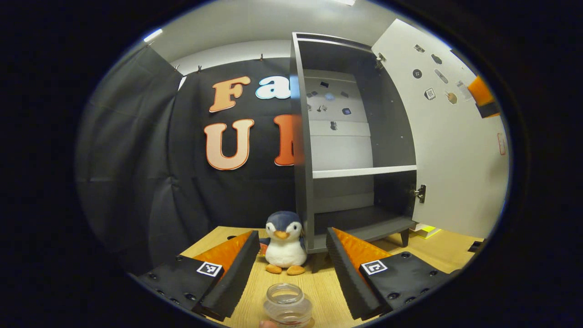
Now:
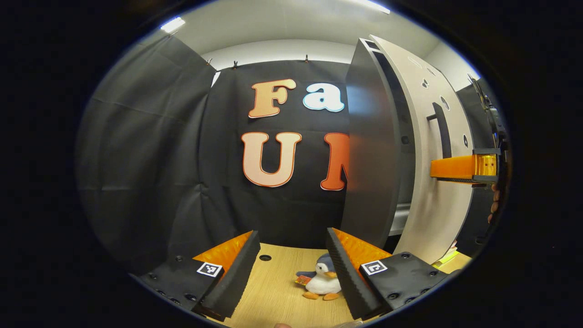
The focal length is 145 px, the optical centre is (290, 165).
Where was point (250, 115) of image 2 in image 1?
[211, 109]
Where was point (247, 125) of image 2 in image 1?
[208, 118]
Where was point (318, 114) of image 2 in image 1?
[269, 102]
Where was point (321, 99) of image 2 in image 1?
[272, 89]
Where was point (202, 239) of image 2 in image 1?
[177, 229]
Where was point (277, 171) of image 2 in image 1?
[235, 154]
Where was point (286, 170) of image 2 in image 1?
[243, 152]
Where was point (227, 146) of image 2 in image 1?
[192, 139]
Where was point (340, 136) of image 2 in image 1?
[287, 117]
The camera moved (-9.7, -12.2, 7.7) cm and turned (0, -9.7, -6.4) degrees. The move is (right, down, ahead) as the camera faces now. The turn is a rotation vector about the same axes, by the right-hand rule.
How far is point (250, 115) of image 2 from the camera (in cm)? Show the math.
Match in image 1: (211, 109)
Lens distortion: too large to triangulate
Depth: about 74.9 cm
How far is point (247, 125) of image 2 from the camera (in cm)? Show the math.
Match in image 1: (208, 118)
Lens distortion: too large to triangulate
Depth: about 75.0 cm
